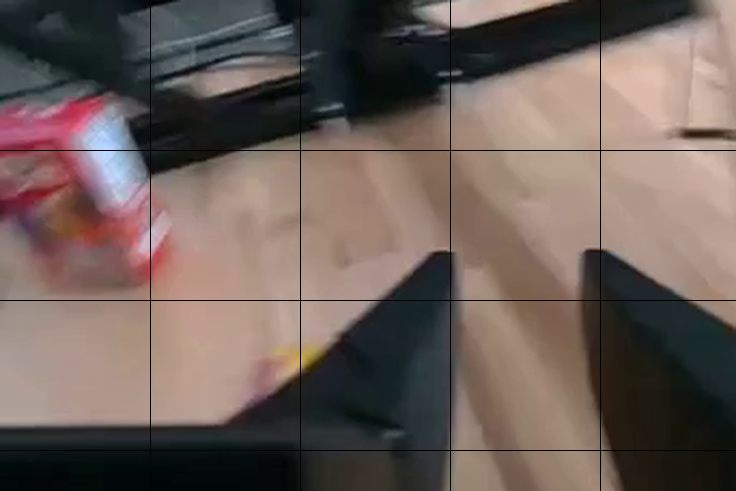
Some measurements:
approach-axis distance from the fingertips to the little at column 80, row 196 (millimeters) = 299
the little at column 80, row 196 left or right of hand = left
